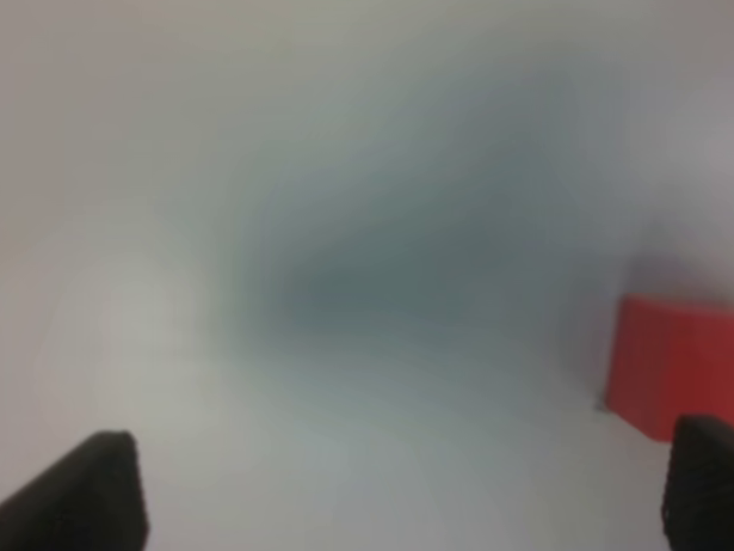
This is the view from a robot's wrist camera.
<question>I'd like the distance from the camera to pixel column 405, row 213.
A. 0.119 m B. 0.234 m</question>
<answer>B. 0.234 m</answer>
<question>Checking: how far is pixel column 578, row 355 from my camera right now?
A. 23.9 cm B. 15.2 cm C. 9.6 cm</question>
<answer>A. 23.9 cm</answer>
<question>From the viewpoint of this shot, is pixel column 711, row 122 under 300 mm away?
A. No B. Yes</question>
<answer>B. Yes</answer>
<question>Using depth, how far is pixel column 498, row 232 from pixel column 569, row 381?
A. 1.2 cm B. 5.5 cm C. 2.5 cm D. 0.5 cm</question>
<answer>B. 5.5 cm</answer>
